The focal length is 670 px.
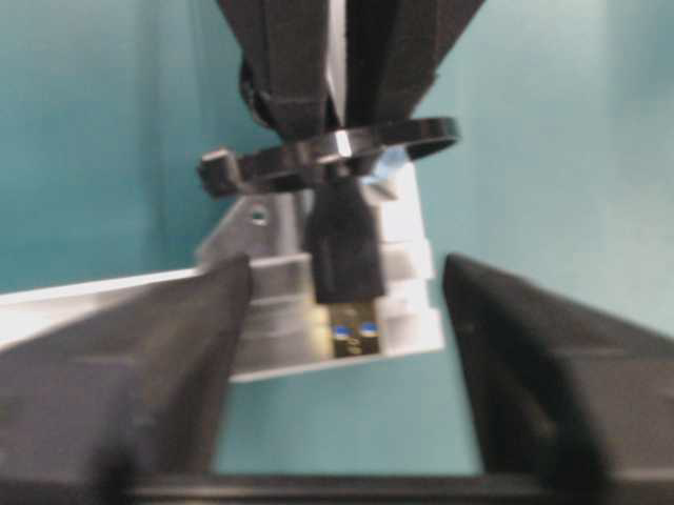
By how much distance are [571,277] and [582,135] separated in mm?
46

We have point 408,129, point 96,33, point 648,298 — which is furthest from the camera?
point 648,298

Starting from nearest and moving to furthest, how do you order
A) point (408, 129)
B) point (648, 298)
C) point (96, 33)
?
1. point (408, 129)
2. point (96, 33)
3. point (648, 298)

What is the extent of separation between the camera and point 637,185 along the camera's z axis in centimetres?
21.7

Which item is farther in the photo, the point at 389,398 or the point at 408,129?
the point at 389,398

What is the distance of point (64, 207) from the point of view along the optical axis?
0.630 feet

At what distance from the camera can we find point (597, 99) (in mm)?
216

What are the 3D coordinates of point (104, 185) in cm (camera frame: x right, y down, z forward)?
(-6.4, -1.8, 19.4)

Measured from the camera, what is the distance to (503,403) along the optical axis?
0.102 meters

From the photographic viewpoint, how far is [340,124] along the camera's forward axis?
0.459 feet

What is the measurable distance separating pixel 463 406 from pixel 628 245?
114mm

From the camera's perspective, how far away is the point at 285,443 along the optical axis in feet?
0.653

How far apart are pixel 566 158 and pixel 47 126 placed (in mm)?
158

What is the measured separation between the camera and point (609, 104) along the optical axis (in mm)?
216

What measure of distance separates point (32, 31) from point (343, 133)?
0.123m

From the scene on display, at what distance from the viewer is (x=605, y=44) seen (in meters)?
0.216

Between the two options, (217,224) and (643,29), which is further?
(643,29)

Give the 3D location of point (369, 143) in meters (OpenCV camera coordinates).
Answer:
(0.008, -0.019, 0.119)

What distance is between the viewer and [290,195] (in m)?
0.176

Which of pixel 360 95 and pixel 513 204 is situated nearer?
pixel 360 95

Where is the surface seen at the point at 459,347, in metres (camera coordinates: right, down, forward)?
(0.025, 0.018, 0.124)

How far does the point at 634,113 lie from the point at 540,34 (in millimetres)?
40

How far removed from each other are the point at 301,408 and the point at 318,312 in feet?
0.137
